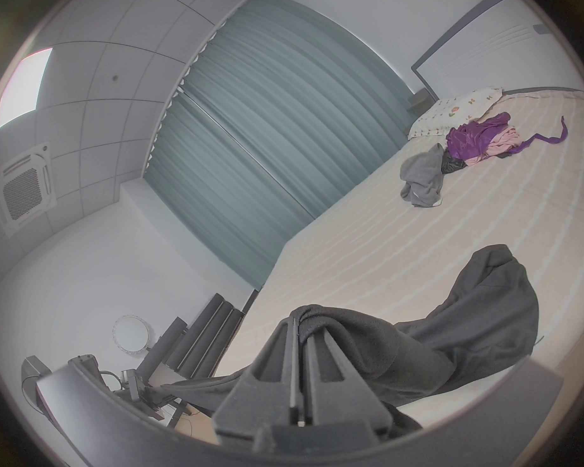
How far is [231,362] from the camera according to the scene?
0.603m

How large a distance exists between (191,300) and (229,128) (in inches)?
94.62

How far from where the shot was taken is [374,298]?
14.32 inches

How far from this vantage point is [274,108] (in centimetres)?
143.1

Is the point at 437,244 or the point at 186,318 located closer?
the point at 437,244

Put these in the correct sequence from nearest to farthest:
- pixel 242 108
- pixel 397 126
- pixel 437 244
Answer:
pixel 437 244
pixel 397 126
pixel 242 108

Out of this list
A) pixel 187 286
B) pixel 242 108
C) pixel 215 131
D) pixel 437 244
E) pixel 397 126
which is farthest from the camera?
pixel 187 286

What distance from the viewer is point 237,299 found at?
2396 mm

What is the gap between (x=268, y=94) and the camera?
1.368 metres

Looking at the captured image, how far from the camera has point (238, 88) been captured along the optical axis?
137.8 cm

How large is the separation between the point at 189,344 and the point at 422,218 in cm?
241.6

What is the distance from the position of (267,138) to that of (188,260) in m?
1.986

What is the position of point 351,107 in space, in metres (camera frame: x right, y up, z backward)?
(0.572, 1.221, -1.283)

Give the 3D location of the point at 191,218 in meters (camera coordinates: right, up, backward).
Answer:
(-1.601, 0.244, -2.359)

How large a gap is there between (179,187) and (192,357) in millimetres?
2321

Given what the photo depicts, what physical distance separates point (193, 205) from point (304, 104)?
2.018m

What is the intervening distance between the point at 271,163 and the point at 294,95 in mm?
755

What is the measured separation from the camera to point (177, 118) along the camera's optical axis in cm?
165.3

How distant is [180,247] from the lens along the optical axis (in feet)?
7.167

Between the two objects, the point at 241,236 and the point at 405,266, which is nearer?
the point at 405,266

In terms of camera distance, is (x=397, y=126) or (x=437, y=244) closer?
(x=437, y=244)

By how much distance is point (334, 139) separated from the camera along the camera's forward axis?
57.69 inches

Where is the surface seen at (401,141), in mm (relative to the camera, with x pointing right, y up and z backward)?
(1097, 930, -1315)
